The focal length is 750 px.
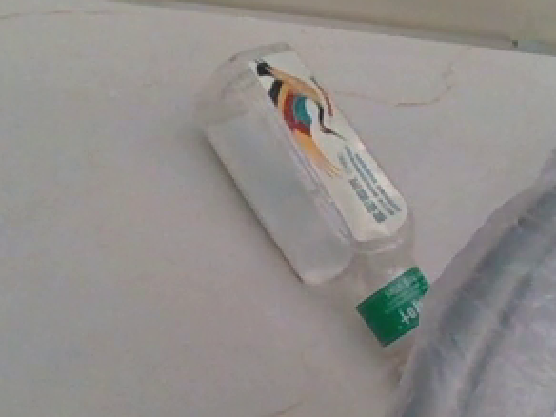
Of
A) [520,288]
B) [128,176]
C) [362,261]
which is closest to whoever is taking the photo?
[520,288]

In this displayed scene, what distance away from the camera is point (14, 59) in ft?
1.477

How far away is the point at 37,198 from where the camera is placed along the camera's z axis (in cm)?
40.3

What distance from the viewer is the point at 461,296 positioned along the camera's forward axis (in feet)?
0.312

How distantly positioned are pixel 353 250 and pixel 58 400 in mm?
163

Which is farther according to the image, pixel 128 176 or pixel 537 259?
pixel 128 176

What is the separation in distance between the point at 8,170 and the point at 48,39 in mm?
100

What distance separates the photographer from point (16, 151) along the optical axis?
41.6 cm

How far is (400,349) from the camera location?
39.5 cm

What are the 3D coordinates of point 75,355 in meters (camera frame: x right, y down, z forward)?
(-0.097, 0.071, 0.361)

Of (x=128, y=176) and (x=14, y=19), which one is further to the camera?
(x=14, y=19)

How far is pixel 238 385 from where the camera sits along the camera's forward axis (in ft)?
1.240

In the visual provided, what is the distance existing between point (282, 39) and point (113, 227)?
200mm

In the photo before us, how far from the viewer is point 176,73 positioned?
1.585 feet

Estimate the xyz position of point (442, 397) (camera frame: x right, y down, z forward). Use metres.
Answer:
(0.019, 0.021, 0.083)

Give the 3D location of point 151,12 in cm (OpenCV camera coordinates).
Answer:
(-8.1, -12.4, 50.7)

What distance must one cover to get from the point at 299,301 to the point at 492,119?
0.237 m

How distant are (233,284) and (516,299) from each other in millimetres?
324

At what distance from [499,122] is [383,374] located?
0.795 ft

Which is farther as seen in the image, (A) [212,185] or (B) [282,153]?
(A) [212,185]

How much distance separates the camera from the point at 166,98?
0.470 meters

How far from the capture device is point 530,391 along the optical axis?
0.086 meters

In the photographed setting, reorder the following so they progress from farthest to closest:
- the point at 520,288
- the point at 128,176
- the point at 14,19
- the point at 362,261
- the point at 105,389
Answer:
the point at 14,19 > the point at 128,176 > the point at 362,261 > the point at 105,389 > the point at 520,288
